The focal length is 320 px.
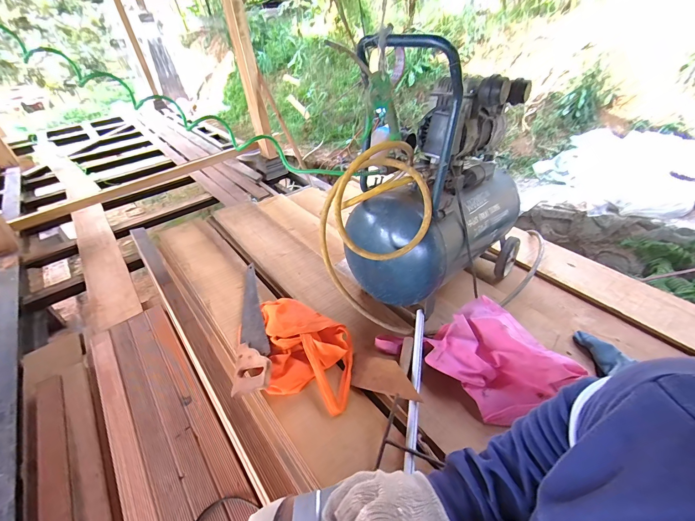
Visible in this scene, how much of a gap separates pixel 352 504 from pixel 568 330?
2.748 feet

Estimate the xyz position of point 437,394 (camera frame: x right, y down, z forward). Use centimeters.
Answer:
(20.5, 30.6, 72.2)

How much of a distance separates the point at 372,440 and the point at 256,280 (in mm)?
641

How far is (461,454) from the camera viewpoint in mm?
419

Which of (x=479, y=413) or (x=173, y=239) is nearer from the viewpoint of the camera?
(x=479, y=413)

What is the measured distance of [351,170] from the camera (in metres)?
0.63

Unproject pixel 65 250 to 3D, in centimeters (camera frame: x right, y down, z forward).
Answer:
(-182.8, -6.4, 205.8)

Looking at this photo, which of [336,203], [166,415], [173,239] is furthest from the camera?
[173,239]

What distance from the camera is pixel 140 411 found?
1032 mm

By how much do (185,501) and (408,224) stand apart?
92.0cm

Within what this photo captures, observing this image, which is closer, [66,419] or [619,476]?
[619,476]

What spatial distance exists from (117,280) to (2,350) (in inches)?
19.51

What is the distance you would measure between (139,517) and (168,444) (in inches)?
6.74

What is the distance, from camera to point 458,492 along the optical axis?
0.37 metres

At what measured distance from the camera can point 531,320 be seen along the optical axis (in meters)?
0.95

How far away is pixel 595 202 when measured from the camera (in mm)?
2322

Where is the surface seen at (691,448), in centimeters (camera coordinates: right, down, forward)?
(17.8, 9.8, 16.5)

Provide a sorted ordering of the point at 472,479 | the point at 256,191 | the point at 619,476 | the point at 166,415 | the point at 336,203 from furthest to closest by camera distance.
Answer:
the point at 256,191 > the point at 166,415 > the point at 336,203 > the point at 472,479 > the point at 619,476

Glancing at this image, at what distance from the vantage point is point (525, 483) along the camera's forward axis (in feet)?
1.18

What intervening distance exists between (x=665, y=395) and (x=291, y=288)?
0.91 m

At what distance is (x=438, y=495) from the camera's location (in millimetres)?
373

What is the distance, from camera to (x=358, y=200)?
2.162 feet

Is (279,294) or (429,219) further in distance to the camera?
(279,294)
